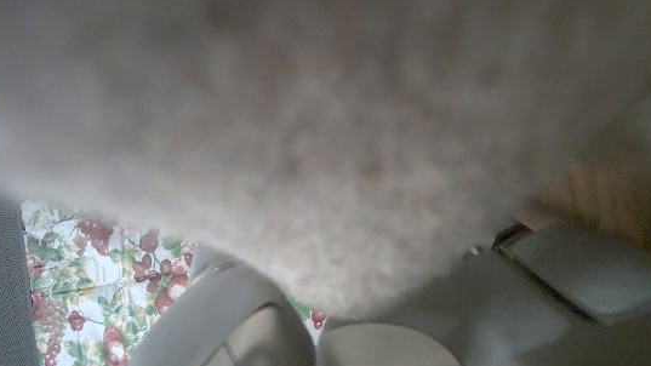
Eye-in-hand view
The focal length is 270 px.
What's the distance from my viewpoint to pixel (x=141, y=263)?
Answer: Looks like 60.0 cm.
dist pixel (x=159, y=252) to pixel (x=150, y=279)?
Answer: 5.6 cm
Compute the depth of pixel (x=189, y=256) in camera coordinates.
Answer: Looks like 59.7 cm.
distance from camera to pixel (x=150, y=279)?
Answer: The depth is 59.4 cm.
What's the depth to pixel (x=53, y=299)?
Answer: About 60.5 cm.
